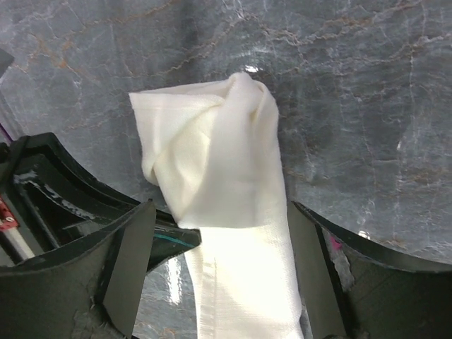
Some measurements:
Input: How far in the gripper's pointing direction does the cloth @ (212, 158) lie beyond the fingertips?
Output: Something like 2.2 cm.
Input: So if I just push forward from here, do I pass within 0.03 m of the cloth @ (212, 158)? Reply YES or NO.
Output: YES
